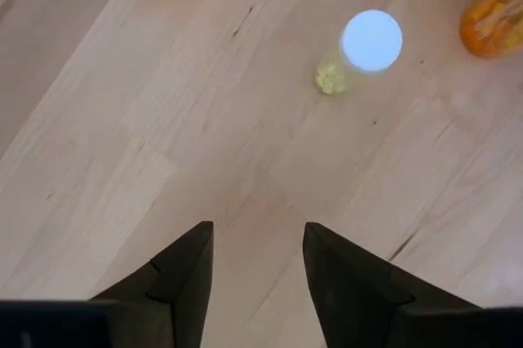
<question>Camera-to-orange bottle near (507,22) range? Roughly is fine.</question>
<answer>Approximately 190 millimeters.</answer>
<question>Camera-to-small yellow-green bottle near (371,42) range? Roughly is fine.</question>
<answer>Approximately 144 millimeters.</answer>
<question>To center the gripper on the small yellow-green bottle near (371,42), go left or right?</question>
<answer>Right.</answer>
<question>can u tell if the orange bottle near (507,22) is left or right of gripper</question>
<answer>Right.</answer>
<question>wrist view, how much up or down to line the jaws with the orange bottle near (507,22)? Roughly is fine.</question>
<answer>78 millimeters up.</answer>
